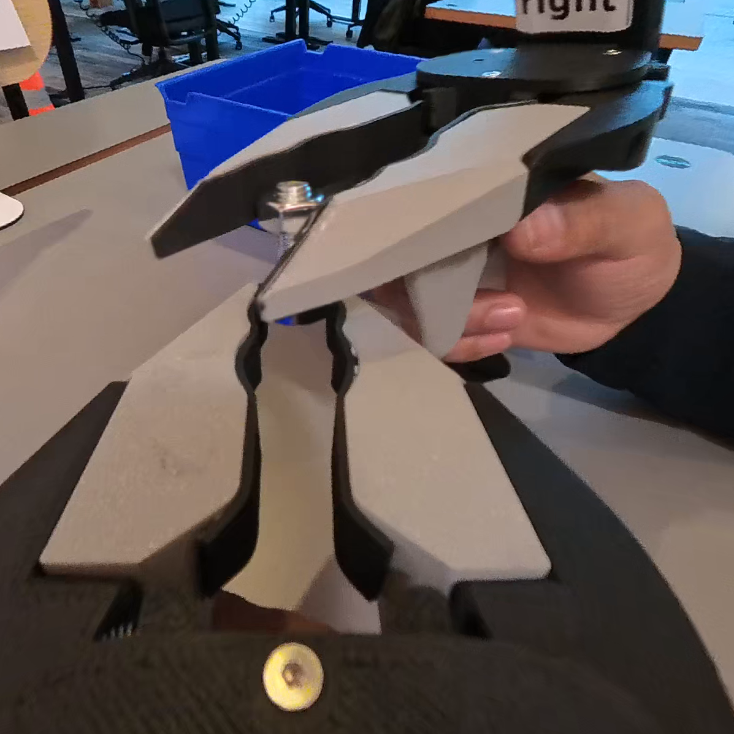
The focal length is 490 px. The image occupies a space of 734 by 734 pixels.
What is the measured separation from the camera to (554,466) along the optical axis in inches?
3.31

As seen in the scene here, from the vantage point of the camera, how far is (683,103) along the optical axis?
350.7 cm

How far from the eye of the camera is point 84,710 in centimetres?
4.6

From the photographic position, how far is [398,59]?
1.486 feet

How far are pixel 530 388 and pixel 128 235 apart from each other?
12.57 inches

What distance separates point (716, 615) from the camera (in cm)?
22.6

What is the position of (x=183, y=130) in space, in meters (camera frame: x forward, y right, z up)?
(0.356, -0.145, 0.186)

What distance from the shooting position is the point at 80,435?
0.078 metres

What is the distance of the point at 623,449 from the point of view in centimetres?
28.2

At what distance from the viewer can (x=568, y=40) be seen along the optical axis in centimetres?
17.7

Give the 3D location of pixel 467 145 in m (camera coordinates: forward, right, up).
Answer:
(0.118, 0.023, 0.053)

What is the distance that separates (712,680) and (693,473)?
9.80 inches

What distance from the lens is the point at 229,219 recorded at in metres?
0.123

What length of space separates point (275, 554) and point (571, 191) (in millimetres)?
176

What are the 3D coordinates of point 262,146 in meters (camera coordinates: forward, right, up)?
(0.130, -0.030, 0.062)
